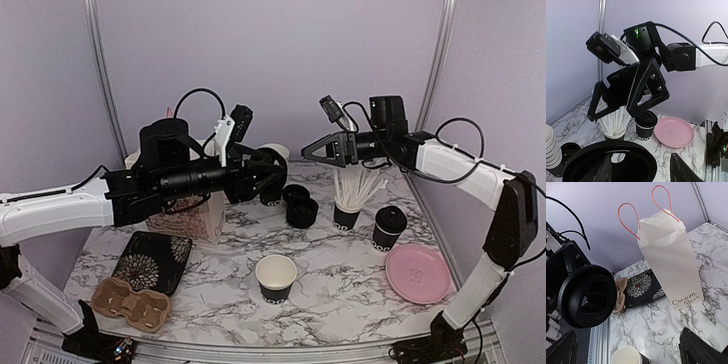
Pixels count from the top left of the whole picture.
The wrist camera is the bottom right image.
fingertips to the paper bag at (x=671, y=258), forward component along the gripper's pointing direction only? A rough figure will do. about 0.21 m
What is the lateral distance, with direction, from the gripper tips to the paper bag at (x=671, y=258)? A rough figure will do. 0.10 m to the right
